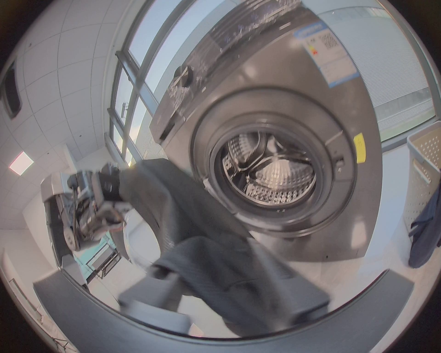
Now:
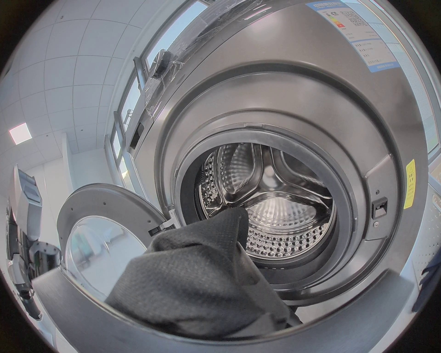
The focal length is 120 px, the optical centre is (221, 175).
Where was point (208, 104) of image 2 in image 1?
[228, 108]
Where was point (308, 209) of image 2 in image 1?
[307, 168]
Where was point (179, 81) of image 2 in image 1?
[203, 92]
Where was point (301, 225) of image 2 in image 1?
[303, 182]
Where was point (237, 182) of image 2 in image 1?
[246, 152]
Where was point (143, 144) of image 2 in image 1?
[175, 136]
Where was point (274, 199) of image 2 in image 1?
[278, 162]
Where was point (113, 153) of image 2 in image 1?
[116, 148]
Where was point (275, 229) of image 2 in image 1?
[281, 187]
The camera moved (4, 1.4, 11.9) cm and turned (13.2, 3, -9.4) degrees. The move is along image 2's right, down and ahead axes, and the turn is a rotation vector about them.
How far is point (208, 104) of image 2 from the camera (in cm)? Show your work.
In image 1: (228, 108)
Lens distortion: too large to triangulate
Depth: about 15.0 cm
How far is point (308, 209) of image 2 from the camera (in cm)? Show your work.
In image 1: (307, 168)
Lens distortion: too large to triangulate
Depth: about 37.1 cm
